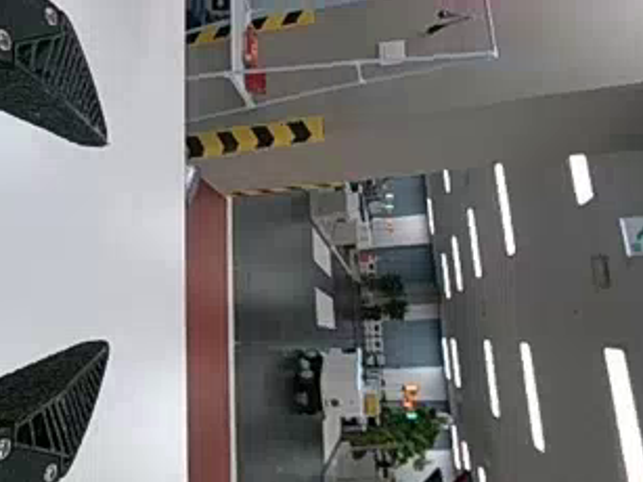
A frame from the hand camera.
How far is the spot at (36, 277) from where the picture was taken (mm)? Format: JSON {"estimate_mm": 314}
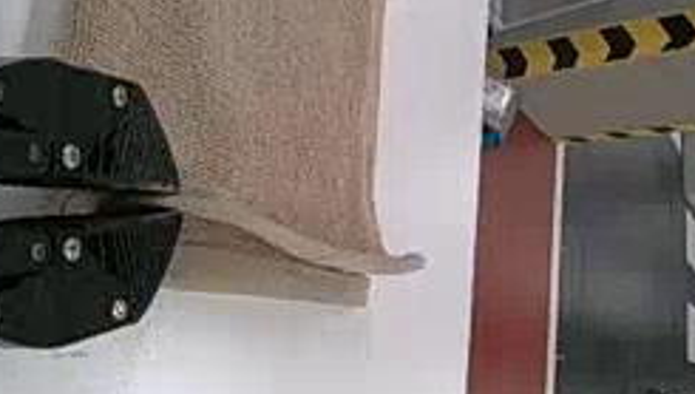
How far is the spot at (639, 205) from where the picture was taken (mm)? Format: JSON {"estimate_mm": 4326}
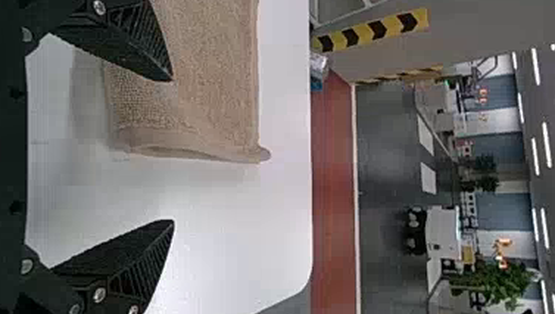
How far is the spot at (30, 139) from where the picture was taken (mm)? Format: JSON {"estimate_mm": 176}
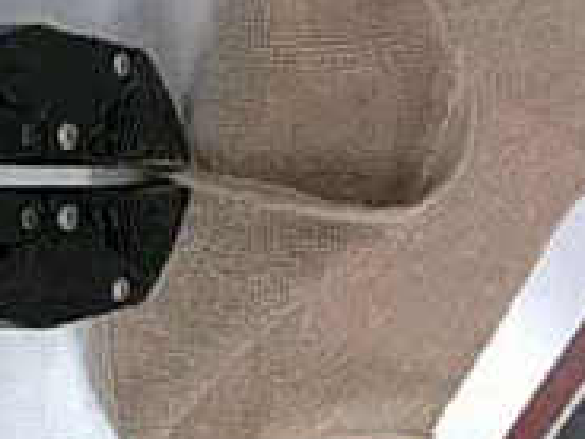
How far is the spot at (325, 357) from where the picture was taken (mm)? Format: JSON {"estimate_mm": 311}
